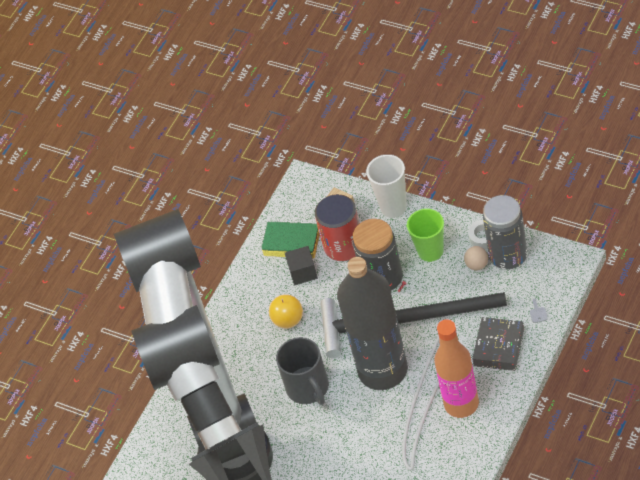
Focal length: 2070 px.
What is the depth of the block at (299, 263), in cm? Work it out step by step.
True size ≈ 6.1 cm
Edge pixels: (296, 249), (305, 281)
Apparent size = √((305 − 296)² + (281 − 249)²) = 33 px
Depth = focal length × true size ÷ apparent size = 2070 × 6.1 ÷ 33 = 382.6 cm
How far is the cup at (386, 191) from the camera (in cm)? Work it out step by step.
True size ≈ 11.5 cm
Edge pixels: (385, 155), (388, 216)
Apparent size = √((388 − 385)² + (216 − 155)²) = 61 px
Depth = focal length × true size ÷ apparent size = 2070 × 11.5 ÷ 61 = 390.2 cm
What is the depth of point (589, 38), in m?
5.171
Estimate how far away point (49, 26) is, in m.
5.495
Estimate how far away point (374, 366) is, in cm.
347.9
